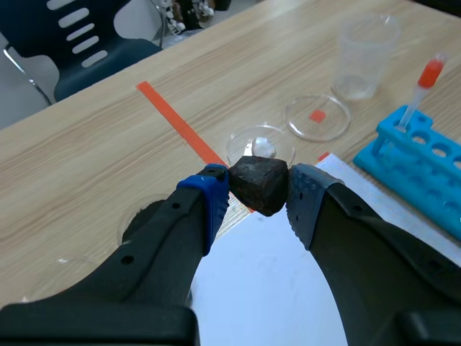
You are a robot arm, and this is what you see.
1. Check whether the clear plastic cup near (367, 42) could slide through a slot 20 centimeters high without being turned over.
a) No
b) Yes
b) Yes
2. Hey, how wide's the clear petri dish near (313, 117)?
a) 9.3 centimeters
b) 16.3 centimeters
a) 9.3 centimeters
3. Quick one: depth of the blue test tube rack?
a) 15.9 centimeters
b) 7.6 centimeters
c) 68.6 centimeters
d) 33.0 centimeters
d) 33.0 centimeters
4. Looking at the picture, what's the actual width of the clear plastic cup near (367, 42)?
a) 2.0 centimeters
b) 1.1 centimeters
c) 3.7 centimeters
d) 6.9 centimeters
d) 6.9 centimeters
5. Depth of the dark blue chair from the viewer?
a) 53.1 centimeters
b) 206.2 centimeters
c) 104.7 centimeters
c) 104.7 centimeters
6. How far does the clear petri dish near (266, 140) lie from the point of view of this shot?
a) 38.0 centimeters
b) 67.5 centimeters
a) 38.0 centimeters
